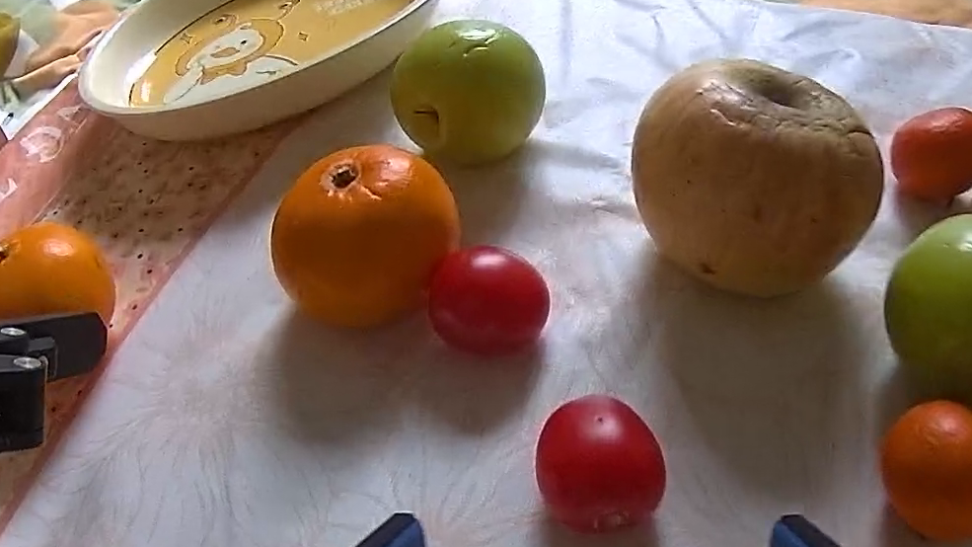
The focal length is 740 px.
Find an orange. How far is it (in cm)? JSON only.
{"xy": [361, 234], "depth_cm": 19.4}
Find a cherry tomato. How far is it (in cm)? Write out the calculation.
Position in the image: (596, 456)
Opposite edges: (585, 397), (613, 529)
Apparent size = √((613 - 585)² + (529 - 397)²) = 135 px
Physical size ≈ 3.2 cm
Depth = focal length × physical size / apparent size = 740 × 3.2 / 135 = 17.5 cm
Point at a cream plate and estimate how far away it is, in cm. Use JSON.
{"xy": [273, 29], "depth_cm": 34.2}
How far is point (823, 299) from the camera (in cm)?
22.1
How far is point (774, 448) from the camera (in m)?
0.190
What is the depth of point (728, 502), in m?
0.182
